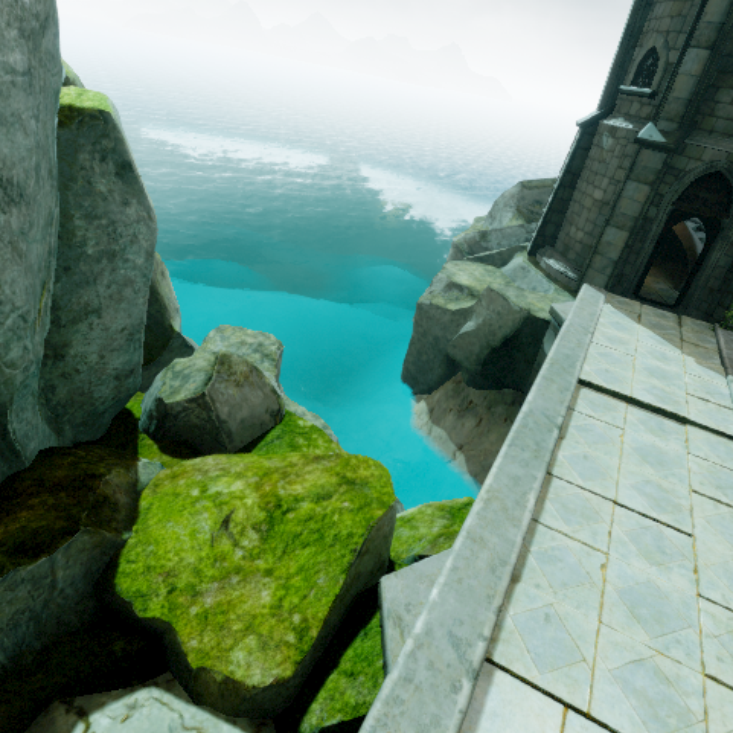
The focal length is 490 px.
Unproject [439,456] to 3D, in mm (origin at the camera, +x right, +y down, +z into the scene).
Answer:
(2229, 2714, 14425)

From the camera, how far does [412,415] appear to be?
16.0 metres

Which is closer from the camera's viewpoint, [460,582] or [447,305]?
[460,582]

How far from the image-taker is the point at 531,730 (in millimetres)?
3924

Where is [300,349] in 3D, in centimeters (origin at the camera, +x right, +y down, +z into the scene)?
(-302, -75, 2327)

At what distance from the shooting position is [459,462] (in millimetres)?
14083

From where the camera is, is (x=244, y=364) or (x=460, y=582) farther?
(x=244, y=364)

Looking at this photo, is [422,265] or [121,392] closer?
[121,392]

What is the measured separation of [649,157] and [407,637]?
13117 millimetres

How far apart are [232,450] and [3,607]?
11.3 ft

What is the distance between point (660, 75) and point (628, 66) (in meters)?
1.77

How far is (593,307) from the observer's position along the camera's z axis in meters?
12.2

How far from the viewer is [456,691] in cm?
391

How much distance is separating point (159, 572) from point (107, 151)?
4.64 metres

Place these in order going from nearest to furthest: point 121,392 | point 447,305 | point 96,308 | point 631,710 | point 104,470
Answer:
point 631,710 → point 104,470 → point 96,308 → point 121,392 → point 447,305

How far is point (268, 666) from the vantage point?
4589 millimetres

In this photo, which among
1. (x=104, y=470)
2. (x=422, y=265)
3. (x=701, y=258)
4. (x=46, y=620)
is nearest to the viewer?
(x=46, y=620)

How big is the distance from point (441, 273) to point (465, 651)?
1400 cm

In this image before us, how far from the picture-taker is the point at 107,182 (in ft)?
19.4

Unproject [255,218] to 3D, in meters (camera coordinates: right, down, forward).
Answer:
(-14.18, -19.03, 64.92)

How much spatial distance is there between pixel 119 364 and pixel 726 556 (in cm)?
831

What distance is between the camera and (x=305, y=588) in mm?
5158

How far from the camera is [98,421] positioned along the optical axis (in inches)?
278
